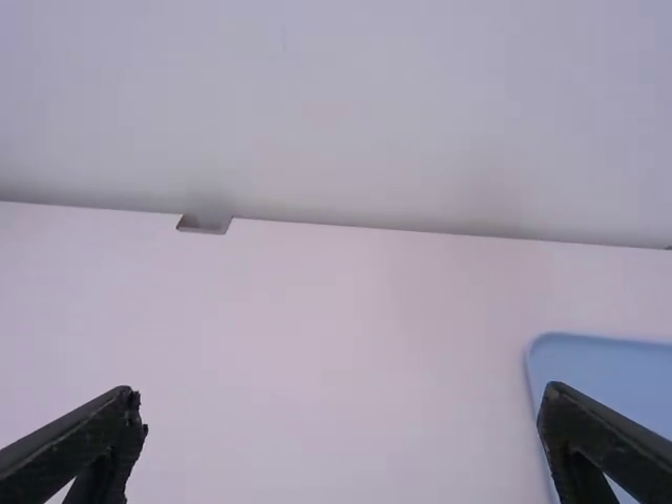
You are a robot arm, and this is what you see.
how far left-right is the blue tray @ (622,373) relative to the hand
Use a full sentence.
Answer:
The lateral shift required before the jaws line up with the blue tray @ (622,373) is 0.248 metres to the right.
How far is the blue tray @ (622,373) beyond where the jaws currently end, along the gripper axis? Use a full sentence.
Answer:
The along-axis distance from the fingertips to the blue tray @ (622,373) works out to 0.207 metres.
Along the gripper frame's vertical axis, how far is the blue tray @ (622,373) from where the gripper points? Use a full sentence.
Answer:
The up/down move of the end effector in its own frame that lines it up with the blue tray @ (622,373) is 0.175 metres down.
